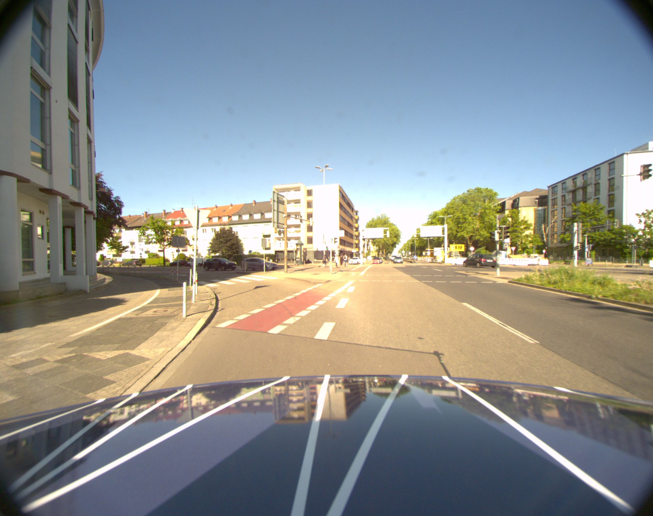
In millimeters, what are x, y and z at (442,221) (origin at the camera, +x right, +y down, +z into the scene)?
(37474, -12793, 75245)

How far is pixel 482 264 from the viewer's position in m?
24.5

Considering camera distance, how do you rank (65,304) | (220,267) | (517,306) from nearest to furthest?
(517,306) → (65,304) → (220,267)

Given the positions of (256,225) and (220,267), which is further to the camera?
(256,225)

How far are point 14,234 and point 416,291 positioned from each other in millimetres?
14225

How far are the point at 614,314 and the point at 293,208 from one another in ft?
164

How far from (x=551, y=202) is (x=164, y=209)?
106 metres

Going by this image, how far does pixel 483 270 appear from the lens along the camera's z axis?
2265 centimetres

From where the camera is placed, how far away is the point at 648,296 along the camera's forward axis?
590 centimetres

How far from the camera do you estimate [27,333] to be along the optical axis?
16.1 feet

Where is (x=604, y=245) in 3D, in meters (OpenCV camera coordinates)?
(46.98, -2.58, 38.98)

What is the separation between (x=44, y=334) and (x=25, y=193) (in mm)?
7972

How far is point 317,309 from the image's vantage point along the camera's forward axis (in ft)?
23.6

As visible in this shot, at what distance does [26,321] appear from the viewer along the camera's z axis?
579cm

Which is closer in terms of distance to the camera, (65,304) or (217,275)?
(65,304)

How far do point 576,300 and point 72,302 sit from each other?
17.2 metres

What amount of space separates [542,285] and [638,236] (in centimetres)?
4512

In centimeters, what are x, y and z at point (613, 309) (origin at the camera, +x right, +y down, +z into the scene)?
(765, 130, 614)

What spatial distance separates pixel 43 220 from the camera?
10.8 metres

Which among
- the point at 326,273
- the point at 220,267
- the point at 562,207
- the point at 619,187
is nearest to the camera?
the point at 326,273

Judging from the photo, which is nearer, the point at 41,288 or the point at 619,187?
the point at 41,288

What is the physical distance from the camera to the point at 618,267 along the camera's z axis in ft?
116

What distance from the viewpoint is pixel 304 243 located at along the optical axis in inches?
1868
